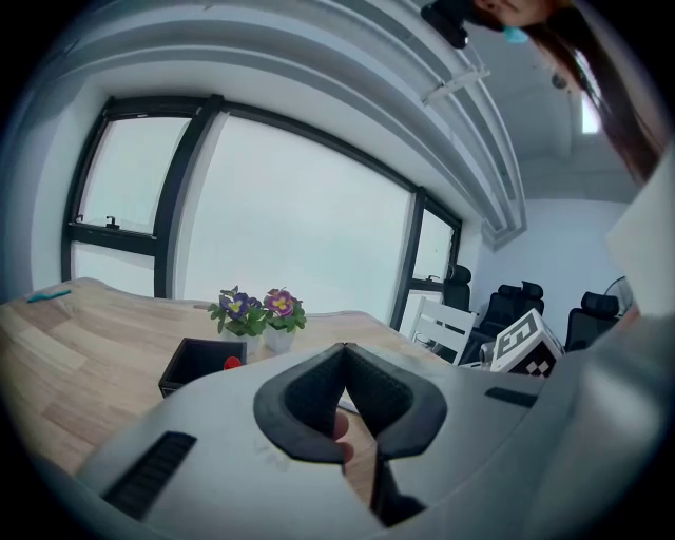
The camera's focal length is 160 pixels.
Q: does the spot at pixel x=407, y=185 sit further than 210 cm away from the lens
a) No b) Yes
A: a) No
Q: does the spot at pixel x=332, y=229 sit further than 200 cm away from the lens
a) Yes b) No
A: b) No
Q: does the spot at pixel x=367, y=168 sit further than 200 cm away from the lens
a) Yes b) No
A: b) No
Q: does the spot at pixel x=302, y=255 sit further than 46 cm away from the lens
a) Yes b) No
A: a) Yes
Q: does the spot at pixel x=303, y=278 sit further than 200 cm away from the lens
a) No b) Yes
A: a) No
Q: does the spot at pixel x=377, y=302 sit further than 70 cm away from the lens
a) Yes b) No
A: a) Yes
